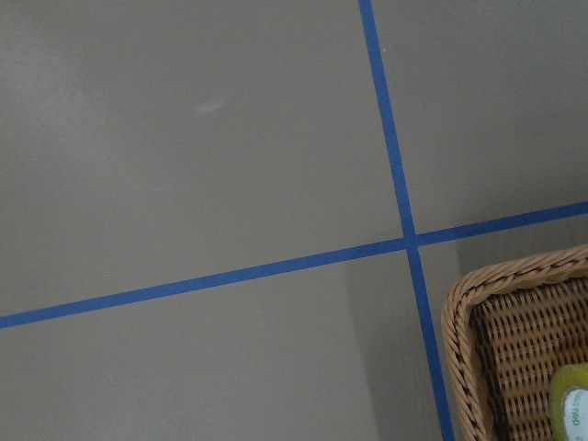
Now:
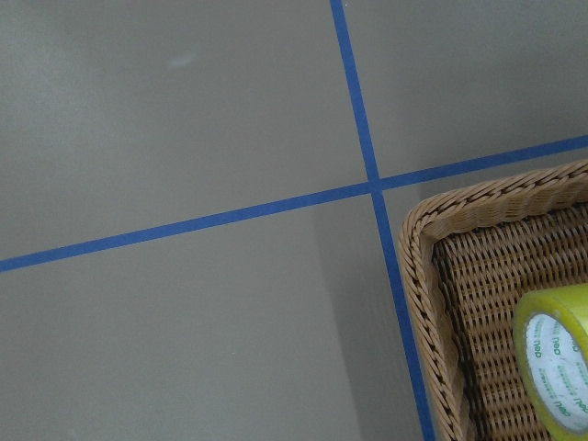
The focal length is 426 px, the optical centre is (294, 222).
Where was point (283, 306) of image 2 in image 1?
[314, 363]
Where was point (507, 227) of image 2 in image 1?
[547, 289]
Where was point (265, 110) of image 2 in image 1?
[296, 161]
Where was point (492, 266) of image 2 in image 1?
[531, 329]
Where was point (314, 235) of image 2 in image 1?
[347, 292]
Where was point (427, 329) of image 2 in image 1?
[469, 405]
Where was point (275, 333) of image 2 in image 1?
[305, 390]
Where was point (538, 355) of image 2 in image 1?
[576, 422]
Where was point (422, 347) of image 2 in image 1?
[463, 422]
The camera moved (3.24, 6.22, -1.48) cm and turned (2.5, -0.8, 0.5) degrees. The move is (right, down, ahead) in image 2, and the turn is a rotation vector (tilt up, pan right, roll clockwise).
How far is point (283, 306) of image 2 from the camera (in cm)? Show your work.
Same point in image 1: (314, 363)
Lens distortion: small
With the camera's turn undone = (314, 363) rotated by (-2.5, 0.8, -0.5) degrees = (322, 384)
Disparity in y = 384 - 306 = 78 px
Pixels from centre = 384 - 222 = 162 px
Depth = (focal length · move down - pixels from centre · move ahead) / disparity = (426 · 6.22 - 162 · (-1.48)) / 78 = (2649.72 - (-239.76)) / 78 = 2889.48 / 78 = 37.0 cm
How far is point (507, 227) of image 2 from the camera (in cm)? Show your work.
Same point in image 1: (547, 289)
Lens distortion: small
With the camera's turn undone = (547, 289) rotated by (-2.5, 0.8, -0.5) degrees = (558, 307)
Disparity in y = 307 - 227 = 80 px
Pixels from centre = 307 - 222 = 85 px
Depth = (focal length · move down - pixels from centre · move ahead) / disparity = (426 · 6.22 - 85 · (-1.48)) / 80 = (2649.72 - (-125.8)) / 80 = 2775.52 / 80 = 34.7 cm
